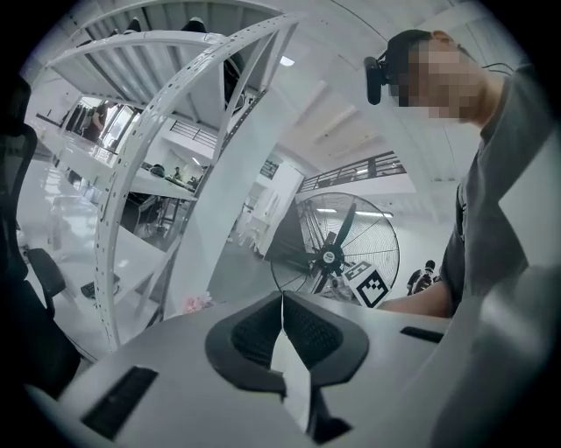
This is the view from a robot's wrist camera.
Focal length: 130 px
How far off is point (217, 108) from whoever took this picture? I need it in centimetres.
44.6 cm

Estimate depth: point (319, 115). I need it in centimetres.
362.1 cm

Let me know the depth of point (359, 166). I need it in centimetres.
336.9 cm

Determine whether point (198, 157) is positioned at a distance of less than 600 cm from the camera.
yes

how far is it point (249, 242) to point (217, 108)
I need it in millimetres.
2764 mm

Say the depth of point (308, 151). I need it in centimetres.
445.6 cm

